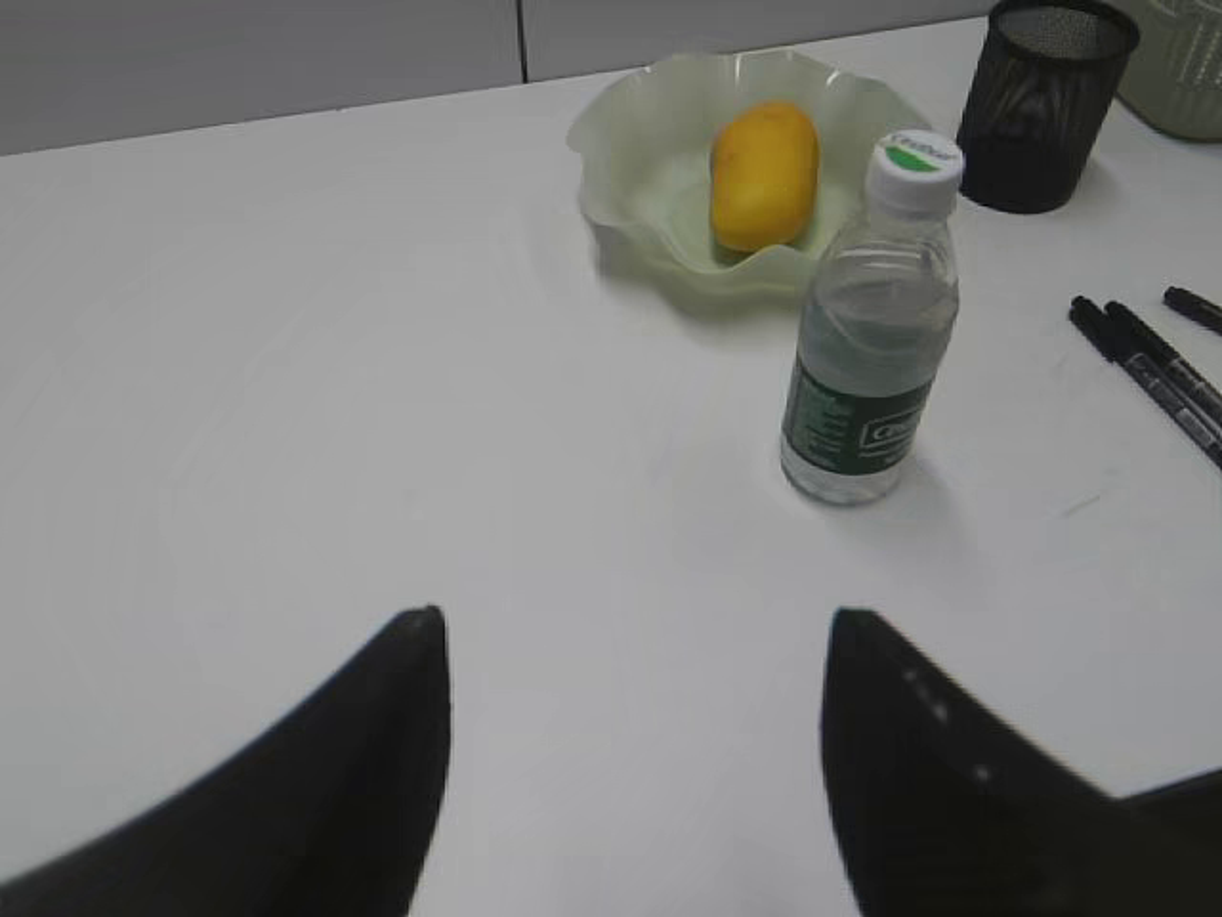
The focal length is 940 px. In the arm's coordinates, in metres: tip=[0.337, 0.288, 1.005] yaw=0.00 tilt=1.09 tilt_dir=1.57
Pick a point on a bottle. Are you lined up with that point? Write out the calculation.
Bottle: at (881, 310)
Spot straight below the gripper: below the picture
Error right in the picture: about 0.098 m
Error up in the picture: about 0.208 m
Picture right, in the arm's axes = (cos(yaw), sin(yaw)) = (cos(0.00), sin(0.00)) = (1.000, 0.000)
Picture up, in the arm's axes = (-sin(yaw), cos(yaw)) = (0.000, 1.000)
Move = error right * picture right + error up * picture up = 0.098 * (1.000, 0.000) + 0.208 * (0.000, 1.000) = (0.098, 0.208) m
New position = tip + move = (0.337, 0.288) + (0.098, 0.208) = (0.435, 0.496) m
Distance to move = sqrt(0.098^2 + 0.208^2) = 0.230 m
Lined up (within 0.02 m)? 0.230 >= 0.02, so no
